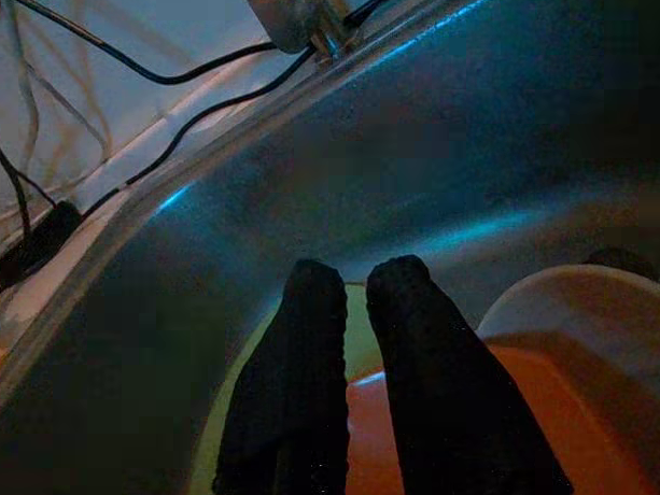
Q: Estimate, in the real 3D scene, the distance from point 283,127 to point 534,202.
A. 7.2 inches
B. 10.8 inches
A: A
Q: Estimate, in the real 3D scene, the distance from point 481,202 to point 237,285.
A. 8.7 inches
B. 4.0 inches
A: A
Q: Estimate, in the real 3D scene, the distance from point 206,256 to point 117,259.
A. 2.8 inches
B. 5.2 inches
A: A
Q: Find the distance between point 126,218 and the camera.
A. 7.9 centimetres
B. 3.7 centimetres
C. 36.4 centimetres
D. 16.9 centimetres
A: C
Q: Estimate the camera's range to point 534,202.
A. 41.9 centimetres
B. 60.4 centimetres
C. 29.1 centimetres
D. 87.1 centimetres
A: C
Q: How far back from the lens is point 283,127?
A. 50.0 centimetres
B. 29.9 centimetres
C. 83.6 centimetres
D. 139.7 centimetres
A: B
